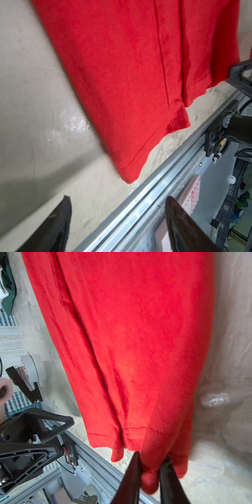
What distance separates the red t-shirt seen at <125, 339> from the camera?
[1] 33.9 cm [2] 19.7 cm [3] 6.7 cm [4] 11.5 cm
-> 4
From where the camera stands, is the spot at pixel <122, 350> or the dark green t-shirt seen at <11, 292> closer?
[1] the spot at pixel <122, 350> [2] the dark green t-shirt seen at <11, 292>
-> 1
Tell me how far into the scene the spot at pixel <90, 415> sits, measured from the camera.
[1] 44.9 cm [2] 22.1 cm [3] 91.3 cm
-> 2
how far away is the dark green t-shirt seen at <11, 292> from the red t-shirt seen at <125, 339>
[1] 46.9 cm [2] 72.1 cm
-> 1
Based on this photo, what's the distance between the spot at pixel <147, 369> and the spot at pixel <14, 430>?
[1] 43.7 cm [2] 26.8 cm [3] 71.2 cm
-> 2
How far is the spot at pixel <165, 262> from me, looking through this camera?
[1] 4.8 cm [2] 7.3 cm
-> 2
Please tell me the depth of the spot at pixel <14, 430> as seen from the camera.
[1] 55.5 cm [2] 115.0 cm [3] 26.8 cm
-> 3
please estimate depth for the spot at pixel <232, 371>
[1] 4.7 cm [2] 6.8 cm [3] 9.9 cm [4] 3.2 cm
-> 2
